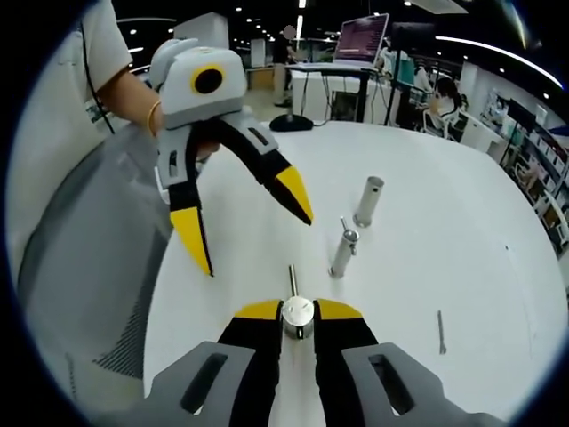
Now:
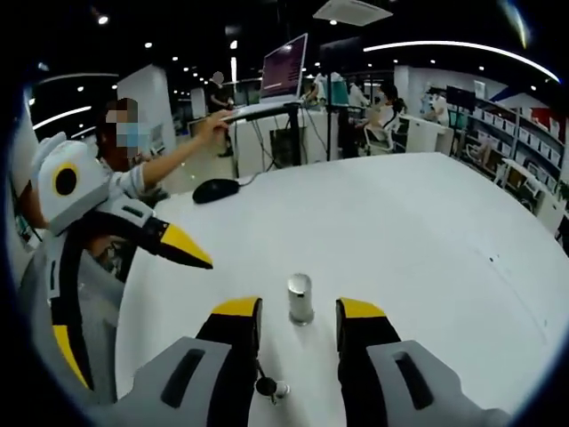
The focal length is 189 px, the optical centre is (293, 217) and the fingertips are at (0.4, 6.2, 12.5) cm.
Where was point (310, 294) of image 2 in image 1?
[379, 194]
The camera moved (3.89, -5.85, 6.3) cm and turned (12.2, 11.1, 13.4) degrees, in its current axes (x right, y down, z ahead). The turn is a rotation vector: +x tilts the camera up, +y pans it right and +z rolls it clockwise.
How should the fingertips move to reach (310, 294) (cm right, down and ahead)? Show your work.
Match in image 1: (379, 194)
Lens distortion: too large to triangulate
Estimated depth ≈ 13.9 cm
Right of the camera ≈ 1.3 cm
Down from the camera ≈ 6.0 cm
From the fingertips = (right, down, depth) − fingertips = (1.3, 6.0, 13.9) − (0.4, 6.2, 12.5) = (0.9, -0.2, 1.4) cm
If I closed now, would that point be between the fingertips? maybe
